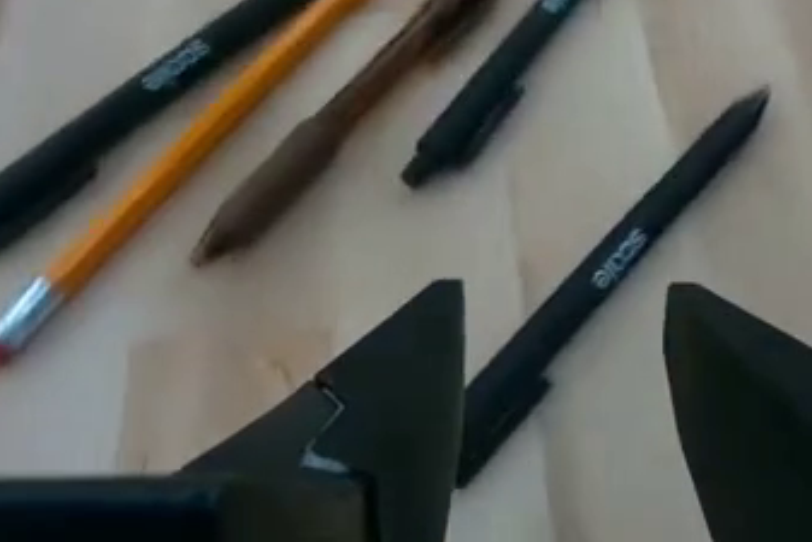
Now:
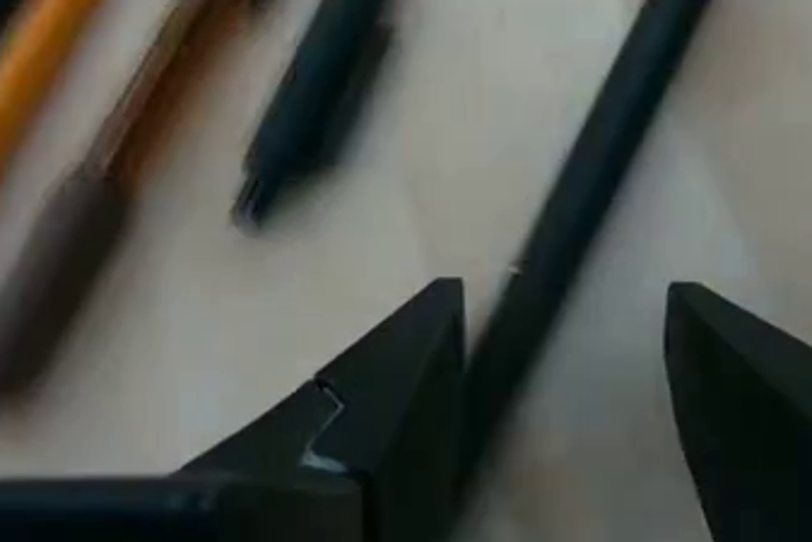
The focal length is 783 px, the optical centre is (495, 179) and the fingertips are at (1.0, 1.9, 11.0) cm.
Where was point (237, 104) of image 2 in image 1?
[415, 112]
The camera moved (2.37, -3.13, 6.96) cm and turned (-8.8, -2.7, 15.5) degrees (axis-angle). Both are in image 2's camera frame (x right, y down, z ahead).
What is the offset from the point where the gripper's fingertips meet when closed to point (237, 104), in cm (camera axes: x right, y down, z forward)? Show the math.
Same point in image 1: (415, 112)
Lens distortion: small
Corrected for the turn = (415, 112) rotated by (8.8, 2.7, -15.5) degrees = (419, 10)
Shift in x = 419 - 237 = 182 px
Pixels from centre = 419 - 495 = -76 px
Depth = (focal length · move right - pixels from centre · move ahead) / shift = (783 · 2.37 - (-76) · 6.96) / 182 = (1855.71 - (-528.96)) / 182 = 2384.67 / 182 = 13.1 cm
Right of the camera = (x - centre x) · depth / focal length = (237 - 495) · 13.1 / 783 = -4.3 cm
Down from the camera = (y - centre y) · depth / focal length = (104 - 179) · 13.1 / 783 = -1.3 cm
From the fingertips = (right, down, depth) - fingertips = (-4.3, -1.3, 13.1) - (1.0, 1.9, 11.0) = (-5.3, -3.2, 2.1) cm
Is that point where the fingertips would close? no
